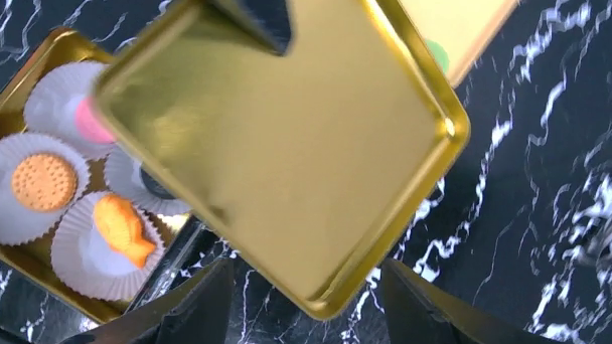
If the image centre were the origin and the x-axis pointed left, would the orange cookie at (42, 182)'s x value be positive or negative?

positive

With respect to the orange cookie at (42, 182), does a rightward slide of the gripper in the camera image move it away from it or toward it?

away from it

